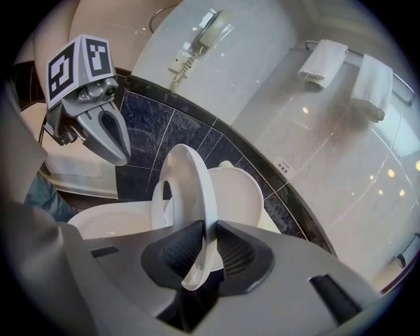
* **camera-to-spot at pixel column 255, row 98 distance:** 46.7 centimeters
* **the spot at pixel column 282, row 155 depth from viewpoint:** 35.4 centimeters
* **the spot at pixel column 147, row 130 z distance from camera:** 42.2 centimeters
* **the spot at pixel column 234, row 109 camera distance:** 51.8 centimeters
